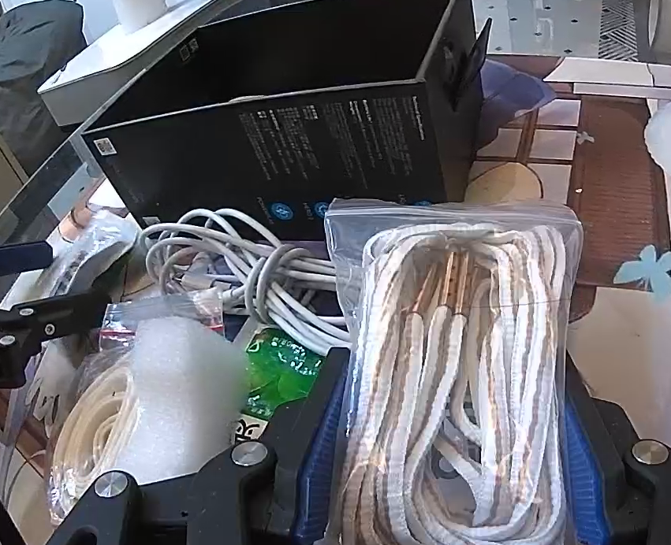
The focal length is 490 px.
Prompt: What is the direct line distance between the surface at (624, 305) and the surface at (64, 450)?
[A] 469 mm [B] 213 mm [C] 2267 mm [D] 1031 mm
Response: [B] 213 mm

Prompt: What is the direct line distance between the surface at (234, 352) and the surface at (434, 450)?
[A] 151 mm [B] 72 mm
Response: [B] 72 mm

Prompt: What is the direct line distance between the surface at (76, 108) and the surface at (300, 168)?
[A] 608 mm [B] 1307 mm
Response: [B] 1307 mm

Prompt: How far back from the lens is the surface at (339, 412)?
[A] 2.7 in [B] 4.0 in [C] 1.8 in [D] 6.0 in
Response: [B] 4.0 in

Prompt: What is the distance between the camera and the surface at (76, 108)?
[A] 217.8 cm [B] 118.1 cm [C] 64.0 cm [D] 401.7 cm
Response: [B] 118.1 cm

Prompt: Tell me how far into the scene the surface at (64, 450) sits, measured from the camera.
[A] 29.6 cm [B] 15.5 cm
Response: [B] 15.5 cm

